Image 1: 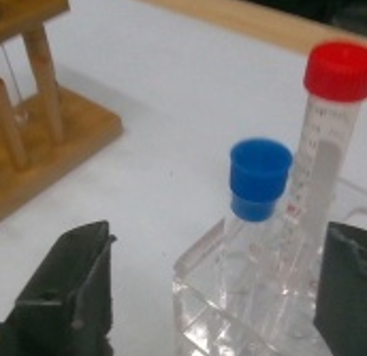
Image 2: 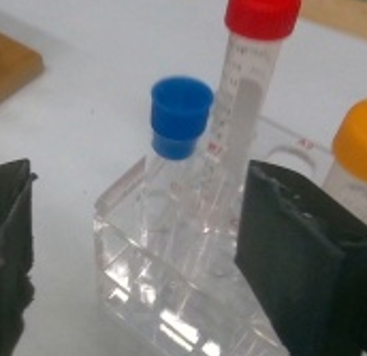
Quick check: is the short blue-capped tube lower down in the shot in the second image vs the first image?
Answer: no
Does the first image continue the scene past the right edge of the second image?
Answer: no
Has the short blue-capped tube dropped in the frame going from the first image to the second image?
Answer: no
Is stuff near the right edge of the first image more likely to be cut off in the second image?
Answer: no
